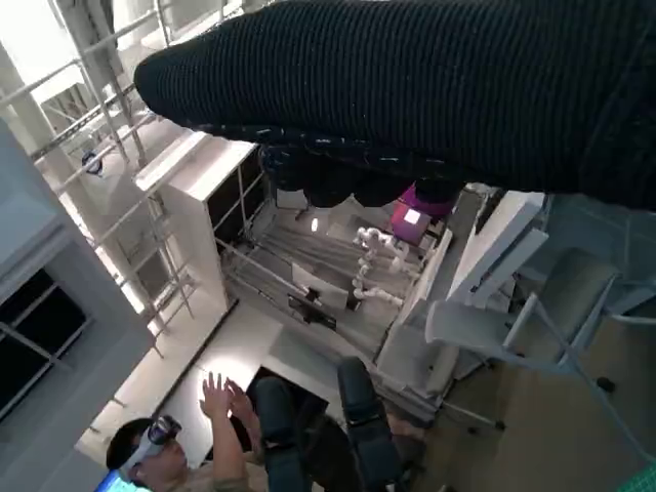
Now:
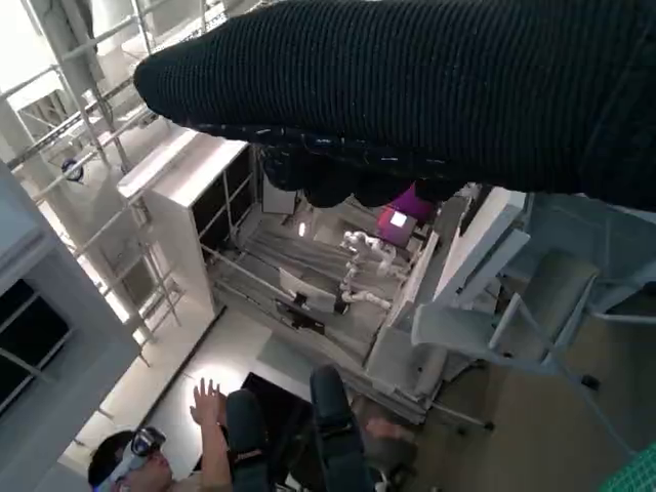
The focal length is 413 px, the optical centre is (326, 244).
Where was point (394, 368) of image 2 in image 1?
[405, 365]
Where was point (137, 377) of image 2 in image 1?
[151, 368]
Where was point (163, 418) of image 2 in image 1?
[176, 409]
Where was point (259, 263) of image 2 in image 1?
[272, 258]
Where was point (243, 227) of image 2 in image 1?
[256, 221]
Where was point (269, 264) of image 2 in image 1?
[281, 259]
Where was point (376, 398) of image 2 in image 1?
[386, 394]
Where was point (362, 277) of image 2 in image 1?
[374, 273]
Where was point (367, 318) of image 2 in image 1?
[378, 314]
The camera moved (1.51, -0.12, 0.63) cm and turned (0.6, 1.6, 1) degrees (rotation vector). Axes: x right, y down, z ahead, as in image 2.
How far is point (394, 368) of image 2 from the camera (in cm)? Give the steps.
Match in image 1: (405, 365)
Lens distortion: small
With the camera's turn undone = (405, 365) rotated by (-0.6, -1.6, -1) degrees = (395, 368)
Parallax in x = 395 - 394 = 1 px, too small to triangulate
Depth by eye ≈ 316.8 cm
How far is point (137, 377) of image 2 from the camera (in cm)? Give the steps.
Match in image 1: (151, 368)
Lens distortion: small
With the camera's turn undone = (151, 368) rotated by (-0.6, -1.6, -1) degrees = (139, 377)
Parallax in x = 139 - 137 = 2 px, too small to triangulate
Depth by eye ≈ 430.1 cm
